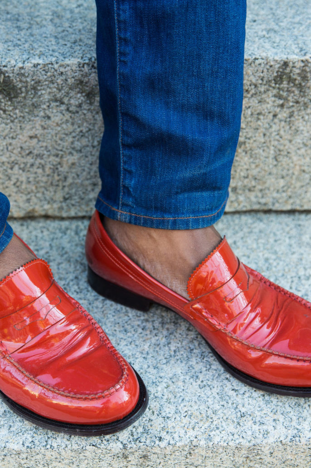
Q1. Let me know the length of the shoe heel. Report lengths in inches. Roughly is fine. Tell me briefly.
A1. 3in end to end.

